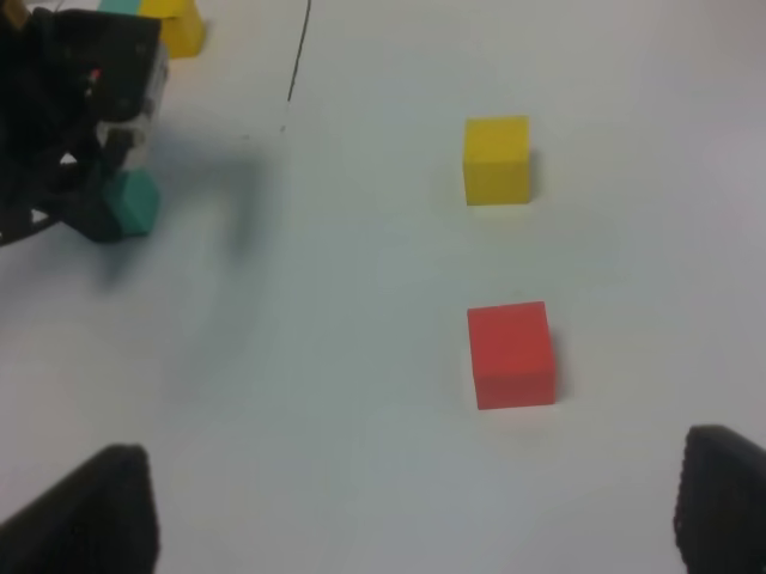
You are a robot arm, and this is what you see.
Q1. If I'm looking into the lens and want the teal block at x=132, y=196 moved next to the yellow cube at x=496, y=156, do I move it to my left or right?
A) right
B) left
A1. B

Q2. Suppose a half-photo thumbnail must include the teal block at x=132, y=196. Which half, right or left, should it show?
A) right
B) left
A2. B

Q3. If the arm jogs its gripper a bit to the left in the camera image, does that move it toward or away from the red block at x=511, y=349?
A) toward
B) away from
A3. B

